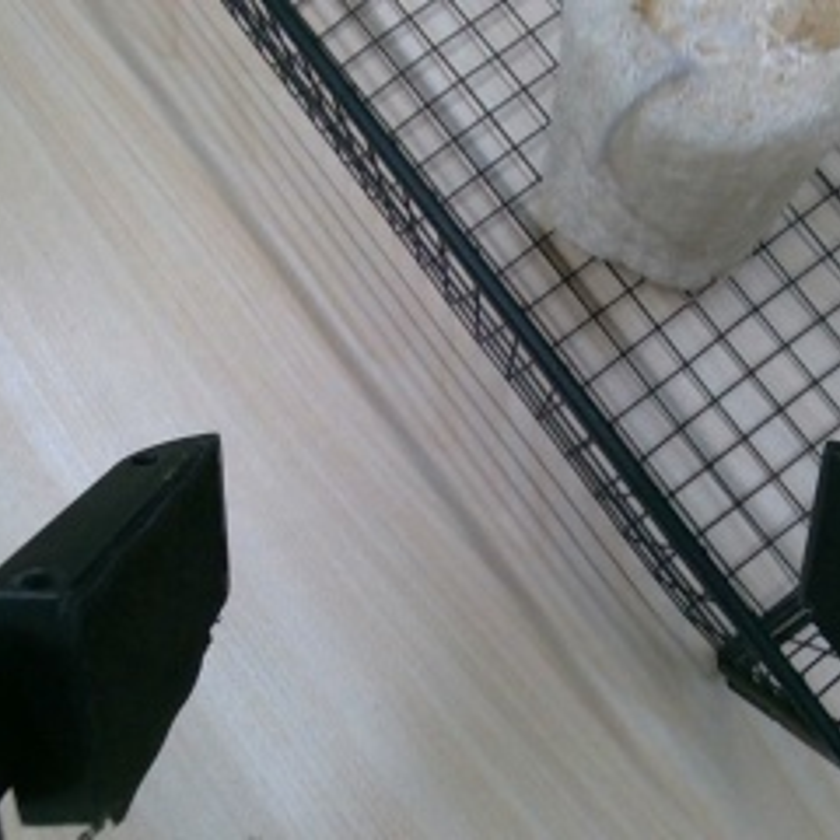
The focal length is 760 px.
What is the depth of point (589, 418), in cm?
13.1
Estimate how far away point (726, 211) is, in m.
0.153
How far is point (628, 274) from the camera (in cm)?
21.5
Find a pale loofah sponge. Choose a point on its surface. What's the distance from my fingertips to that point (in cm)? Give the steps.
Where the fingertips would meet: at (499, 478), depth: about 11.2 cm
Pale loofah sponge: at (715, 89), depth: about 13.1 cm
Forward = object depth - fingertip depth = 13.1 - 11.2 = 1.9 cm
Right of the fingertips: about 3.9 cm
Down from the fingertips: about -6.6 cm
Distance = sqrt(forward^2 + right^2 + down^2) = sqrt(1.9^2 + 3.9^2 + (-6.6)^2) = 7.9 cm
